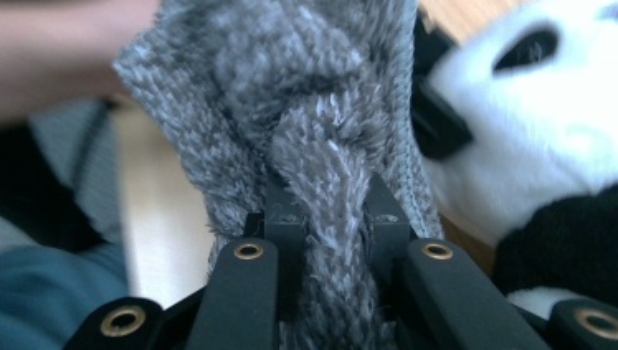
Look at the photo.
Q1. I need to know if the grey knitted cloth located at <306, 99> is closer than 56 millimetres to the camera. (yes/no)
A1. no

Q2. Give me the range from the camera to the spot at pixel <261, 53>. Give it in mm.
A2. Somewhere near 90 millimetres.

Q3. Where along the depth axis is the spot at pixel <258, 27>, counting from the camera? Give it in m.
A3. The spot at pixel <258, 27> sits about 0.091 metres away.

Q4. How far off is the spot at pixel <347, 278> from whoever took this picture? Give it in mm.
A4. Close to 75 millimetres.

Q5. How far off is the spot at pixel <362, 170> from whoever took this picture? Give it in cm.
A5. Somewhere near 8.8 centimetres.

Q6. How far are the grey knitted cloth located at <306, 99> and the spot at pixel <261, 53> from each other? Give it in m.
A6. The distance is about 0.016 metres.

